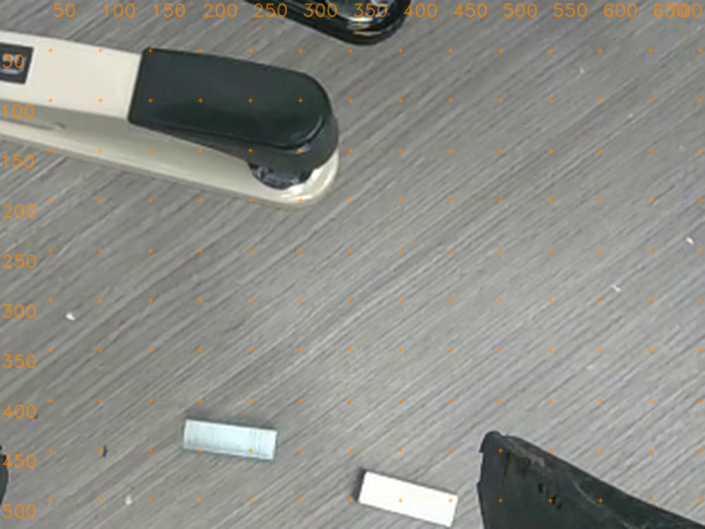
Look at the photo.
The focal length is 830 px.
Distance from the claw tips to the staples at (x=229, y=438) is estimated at 16cm.
